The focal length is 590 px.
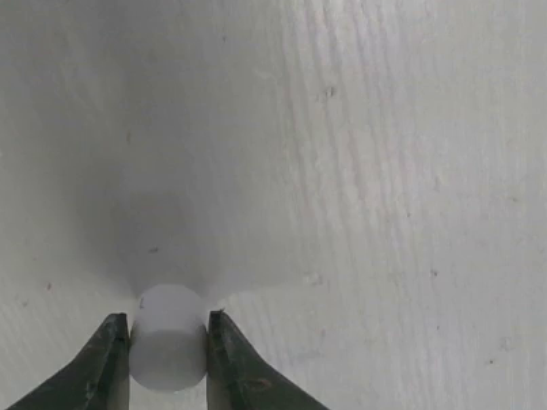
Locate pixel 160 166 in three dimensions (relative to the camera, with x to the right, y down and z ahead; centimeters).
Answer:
(-2.7, -0.9, 13.9)

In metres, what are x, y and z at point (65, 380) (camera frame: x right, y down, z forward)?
(-0.034, 0.029, 0.091)

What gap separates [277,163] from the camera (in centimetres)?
14.2

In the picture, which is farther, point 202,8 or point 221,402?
point 202,8

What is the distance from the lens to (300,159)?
0.142 m

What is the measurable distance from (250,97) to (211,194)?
25mm

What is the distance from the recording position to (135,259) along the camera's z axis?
14.9 cm

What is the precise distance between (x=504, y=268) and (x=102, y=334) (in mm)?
104

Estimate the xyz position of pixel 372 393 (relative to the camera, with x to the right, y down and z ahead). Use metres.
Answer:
(0.028, 0.055, 0.175)

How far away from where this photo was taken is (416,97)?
0.138 metres

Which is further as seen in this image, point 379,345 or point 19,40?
point 379,345

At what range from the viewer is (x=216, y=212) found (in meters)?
0.145

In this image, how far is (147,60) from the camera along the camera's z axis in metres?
0.128

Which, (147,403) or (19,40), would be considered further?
(147,403)

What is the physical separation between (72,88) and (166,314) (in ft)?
0.187

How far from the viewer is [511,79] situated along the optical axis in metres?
0.139

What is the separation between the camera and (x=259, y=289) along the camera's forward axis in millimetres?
156

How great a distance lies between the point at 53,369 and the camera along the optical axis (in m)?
0.162

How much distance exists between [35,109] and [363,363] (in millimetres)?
112

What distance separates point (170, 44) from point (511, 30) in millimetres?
71

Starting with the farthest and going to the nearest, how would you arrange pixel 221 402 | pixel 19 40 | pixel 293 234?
pixel 293 234, pixel 19 40, pixel 221 402

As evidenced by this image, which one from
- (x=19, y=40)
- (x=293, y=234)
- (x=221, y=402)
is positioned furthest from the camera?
(x=293, y=234)
